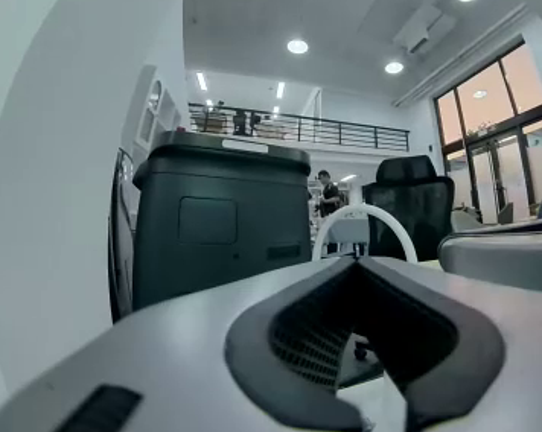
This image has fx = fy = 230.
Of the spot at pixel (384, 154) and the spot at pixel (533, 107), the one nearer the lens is the spot at pixel (533, 107).
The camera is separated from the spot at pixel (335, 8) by 3.26 metres.
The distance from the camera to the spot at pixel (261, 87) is 5.77 metres.
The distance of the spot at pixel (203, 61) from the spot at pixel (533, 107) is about 8.01 metres.
